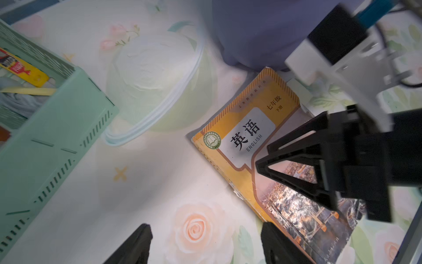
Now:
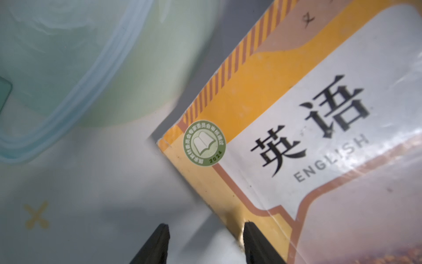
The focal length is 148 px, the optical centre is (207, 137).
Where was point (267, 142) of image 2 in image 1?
[236, 138]
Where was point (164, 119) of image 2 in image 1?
[190, 130]
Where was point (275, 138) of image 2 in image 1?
[238, 136]
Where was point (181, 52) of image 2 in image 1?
[199, 103]
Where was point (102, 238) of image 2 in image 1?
[155, 186]
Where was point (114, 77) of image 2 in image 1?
[168, 110]
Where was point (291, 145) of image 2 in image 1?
[243, 138]
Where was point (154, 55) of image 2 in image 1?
[187, 103]
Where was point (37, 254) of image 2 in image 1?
[117, 194]
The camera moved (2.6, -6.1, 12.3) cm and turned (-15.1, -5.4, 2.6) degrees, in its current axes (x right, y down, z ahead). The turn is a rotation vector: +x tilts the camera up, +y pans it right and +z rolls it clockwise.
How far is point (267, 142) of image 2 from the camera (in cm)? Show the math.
In image 1: (236, 138)
Lens distortion: small
Without the rotation = (236, 138) rotated by (15.1, 5.4, -2.6) degrees = (251, 96)
Parallax in y = 96 - 142 = -46 px
Pixels from centre = 96 - 137 = -41 px
Depth = (focal length · move down - pixels from centre · move ahead) / parallax = (148 · (-6.1) - (-41) · 12.3) / (-46) = (-902.8 - (-504.3)) / (-46) = -398.5 / (-46) = 8.7 cm
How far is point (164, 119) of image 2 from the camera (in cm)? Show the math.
In image 1: (190, 130)
Lens distortion: small
Without the rotation = (190, 130) rotated by (15.1, 5.4, -2.6) degrees = (202, 90)
Parallax in x = 202 - 164 = 38 px
Pixels from centre = 202 - 207 = -5 px
Depth = (focal length · move right - pixels from centre · move ahead) / parallax = (148 · 2.6 - (-5) · 12.3) / 38 = (384.8 - (-61.5)) / 38 = 446.3 / 38 = 11.7 cm
